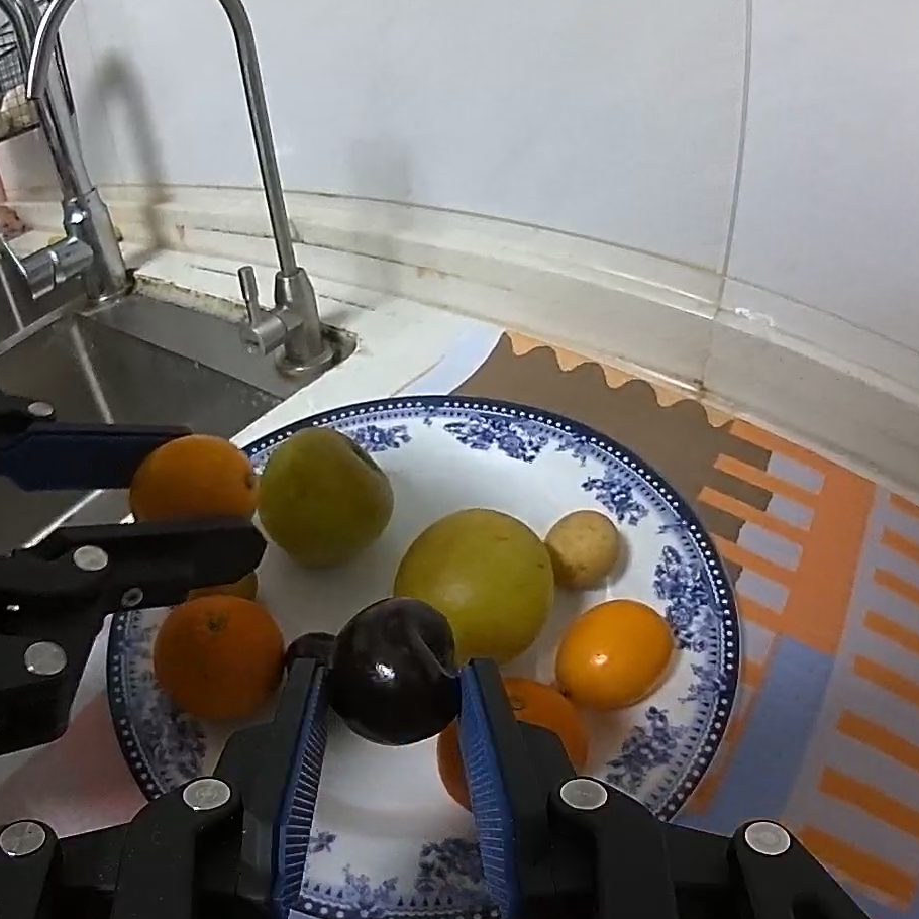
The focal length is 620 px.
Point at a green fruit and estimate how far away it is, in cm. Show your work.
Position in the image: (323, 495)
Opposite edges: (273, 451), (367, 545)
Apparent span = √((367 - 273)² + (545 - 451)²) = 133 px
Physical span ≈ 4.7 cm
Depth = focal length · physical span / apparent span = 620 · 4.7 / 133 = 21.9 cm
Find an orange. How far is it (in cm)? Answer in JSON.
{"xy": [615, 650], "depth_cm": 16.8}
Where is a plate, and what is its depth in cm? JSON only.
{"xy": [391, 846], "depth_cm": 15.1}
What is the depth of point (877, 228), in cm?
19.4
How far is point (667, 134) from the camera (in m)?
0.237
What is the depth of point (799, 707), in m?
0.170
